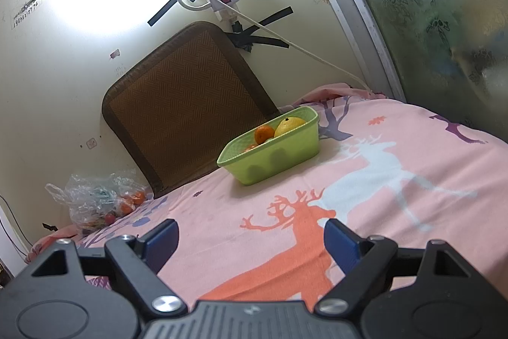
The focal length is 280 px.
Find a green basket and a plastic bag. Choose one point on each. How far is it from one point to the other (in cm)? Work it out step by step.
Green basket: at (295, 147), depth ≈ 40.5 cm
Plastic bag: at (96, 201), depth ≈ 66.5 cm
Offset in the image plane ≈ 49.4 cm
Depth offset = 66.5 - 40.5 = 26.0 cm
Straight-line distance = sqrt(offset in the image plane^2 + depth offset^2) = sqrt(49.4^2 + 26.0^2) = 55.8 cm
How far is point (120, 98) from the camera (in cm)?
67.3
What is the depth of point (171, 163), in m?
0.719
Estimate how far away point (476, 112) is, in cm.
37.4
